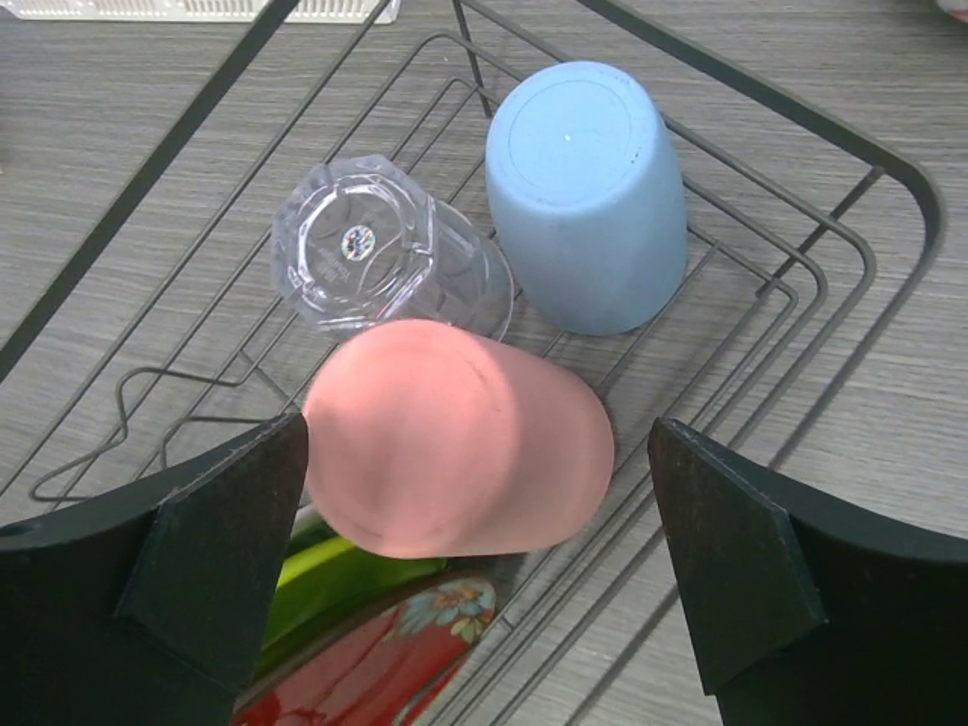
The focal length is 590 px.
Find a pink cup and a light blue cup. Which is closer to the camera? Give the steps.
Pink cup: at (459, 445), depth ≈ 14.1 cm
Light blue cup: at (586, 197), depth ≈ 17.1 cm
Comparison: 14.1 < 17.1
Answer: pink cup
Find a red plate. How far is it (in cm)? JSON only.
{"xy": [378, 672], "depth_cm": 23.0}
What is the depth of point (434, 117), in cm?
33.9
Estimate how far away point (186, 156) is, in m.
0.38
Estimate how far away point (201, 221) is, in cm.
37.1
